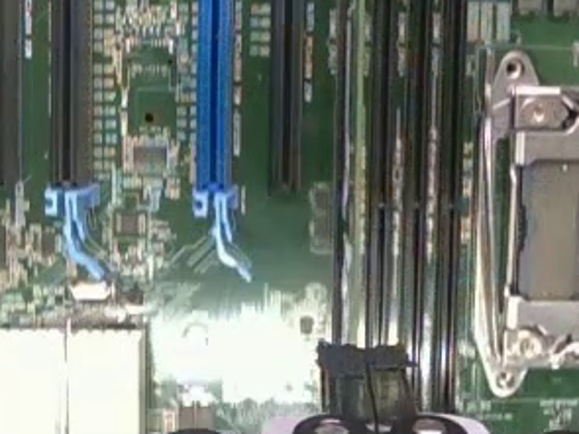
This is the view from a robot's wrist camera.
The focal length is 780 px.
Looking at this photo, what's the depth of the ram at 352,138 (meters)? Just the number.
0.227
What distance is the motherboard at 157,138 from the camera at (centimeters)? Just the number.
22.9
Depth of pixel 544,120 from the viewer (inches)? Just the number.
8.7
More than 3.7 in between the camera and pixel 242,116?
Yes.
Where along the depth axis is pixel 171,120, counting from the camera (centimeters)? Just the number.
22.8
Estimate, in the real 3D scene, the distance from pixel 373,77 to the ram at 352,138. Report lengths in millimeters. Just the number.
19
